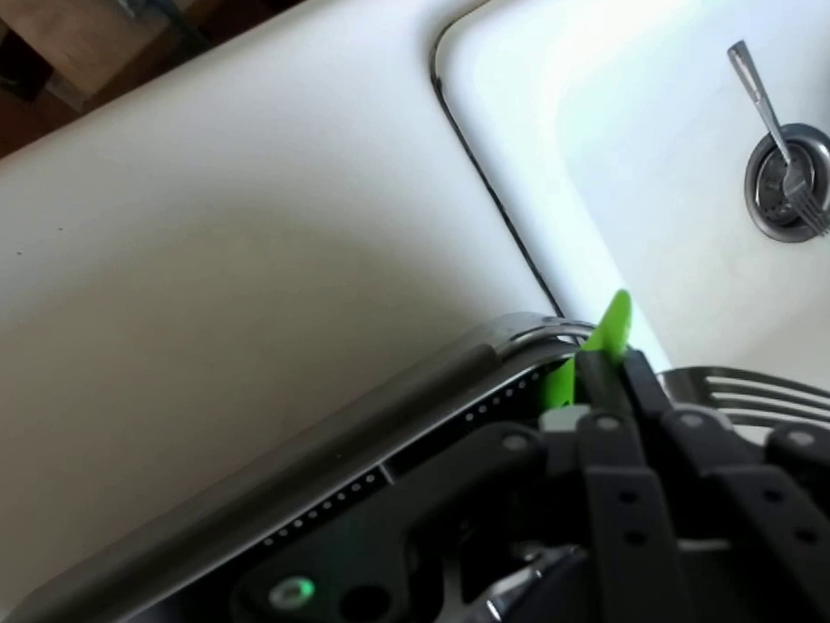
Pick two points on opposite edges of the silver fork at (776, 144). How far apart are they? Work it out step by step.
Actual size: about 20.4 cm
Endpoints: (729, 48), (821, 235)
Size in the image = sqrt((821 - 729)^2 + (235 - 48)^2) = 208 px
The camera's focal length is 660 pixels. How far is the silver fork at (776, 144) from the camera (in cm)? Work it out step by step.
Depth = focal length * actual size / size in the image = 660 * 20.4 / 208 = 64.7 cm
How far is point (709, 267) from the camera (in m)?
0.63
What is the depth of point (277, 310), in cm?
36.0
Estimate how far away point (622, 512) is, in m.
0.09
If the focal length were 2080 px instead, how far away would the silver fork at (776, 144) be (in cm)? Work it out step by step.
Depth = focal length * actual size / size in the image = 2080 * 20.4 / 208 = 204.0 cm
